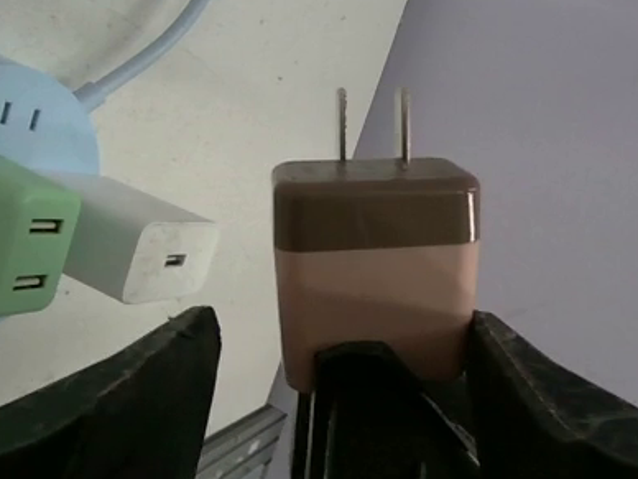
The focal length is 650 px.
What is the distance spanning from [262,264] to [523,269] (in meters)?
0.259

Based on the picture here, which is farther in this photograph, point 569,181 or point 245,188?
point 569,181

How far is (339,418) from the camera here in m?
0.129

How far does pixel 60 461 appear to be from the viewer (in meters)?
0.081

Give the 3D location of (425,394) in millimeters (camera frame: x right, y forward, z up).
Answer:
(22, 132, -32)

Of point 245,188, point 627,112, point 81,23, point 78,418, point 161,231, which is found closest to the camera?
point 78,418

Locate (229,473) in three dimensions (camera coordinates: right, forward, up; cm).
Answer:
(-8.9, 64.6, -23.3)

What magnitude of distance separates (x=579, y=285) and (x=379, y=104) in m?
0.265

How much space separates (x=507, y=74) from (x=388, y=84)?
0.117m

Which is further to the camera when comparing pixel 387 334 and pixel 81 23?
pixel 81 23

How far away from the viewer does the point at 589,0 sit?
23.40 inches

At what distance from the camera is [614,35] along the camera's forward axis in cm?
58.7

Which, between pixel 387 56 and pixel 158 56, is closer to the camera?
pixel 158 56

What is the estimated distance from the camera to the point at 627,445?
68 mm

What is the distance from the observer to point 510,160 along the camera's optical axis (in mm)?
619

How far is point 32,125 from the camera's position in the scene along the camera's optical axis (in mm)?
237

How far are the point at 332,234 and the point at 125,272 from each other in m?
0.123

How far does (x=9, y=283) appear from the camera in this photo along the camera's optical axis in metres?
0.192

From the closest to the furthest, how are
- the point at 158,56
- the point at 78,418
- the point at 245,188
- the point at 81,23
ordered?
the point at 78,418 < the point at 81,23 < the point at 158,56 < the point at 245,188

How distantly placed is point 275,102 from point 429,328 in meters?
0.345

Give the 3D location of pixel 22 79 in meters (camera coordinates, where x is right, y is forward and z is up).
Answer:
(-0.101, 0.226, 0.054)

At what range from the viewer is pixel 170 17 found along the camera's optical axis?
1.064 feet

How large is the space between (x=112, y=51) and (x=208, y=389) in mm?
200
